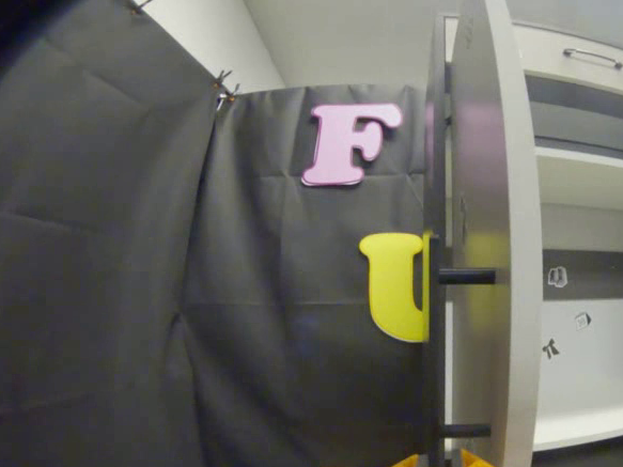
Does the spot at pixel (408, 358) or the spot at pixel (512, 55) sit farther from the camera? Reply in plain English.
Ranking the spot at pixel (408, 358) and the spot at pixel (512, 55) by depth, the farther comes out as the spot at pixel (408, 358).
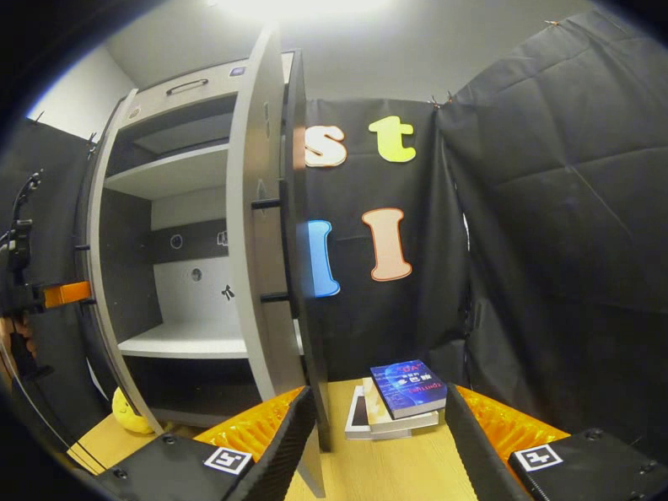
Does the spot at pixel (154, 207) or the spot at pixel (535, 440) sit farther from the camera? Reply in plain English.
Ranking the spot at pixel (154, 207) and the spot at pixel (535, 440) by depth, the farther comes out as the spot at pixel (154, 207).
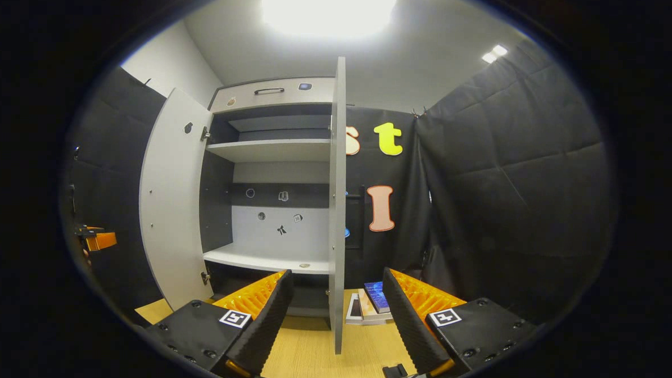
Does the spot at pixel (300, 272) or the spot at pixel (405, 78) sit farther from the camera? Reply in plain English.
Ranking the spot at pixel (300, 272) and the spot at pixel (405, 78) by depth, the farther comes out as the spot at pixel (405, 78).
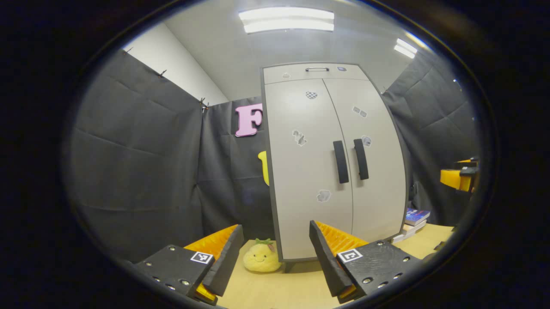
Does the spot at pixel (184, 239) or the spot at pixel (372, 207) sit farther from the camera? Reply in plain English.
Ranking the spot at pixel (184, 239) and the spot at pixel (372, 207) by depth, the farther comes out as the spot at pixel (184, 239).
